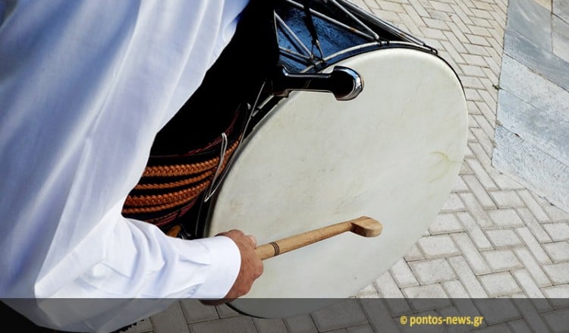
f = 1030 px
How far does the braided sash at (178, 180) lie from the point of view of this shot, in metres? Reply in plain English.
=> Looks like 1.54 m.
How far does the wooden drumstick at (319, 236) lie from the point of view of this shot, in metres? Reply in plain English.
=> Looks like 1.95 m.
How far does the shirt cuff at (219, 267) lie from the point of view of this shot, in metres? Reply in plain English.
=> Looks like 1.49 m.
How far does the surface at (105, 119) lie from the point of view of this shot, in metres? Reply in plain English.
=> Looks like 1.19 m.
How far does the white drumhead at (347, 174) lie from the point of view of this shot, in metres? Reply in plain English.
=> Looks like 2.01 m.
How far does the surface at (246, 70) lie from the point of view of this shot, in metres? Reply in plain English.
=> Looks like 1.47 m.
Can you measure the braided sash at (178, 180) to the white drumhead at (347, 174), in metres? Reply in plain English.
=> Somewhere around 0.55 m.
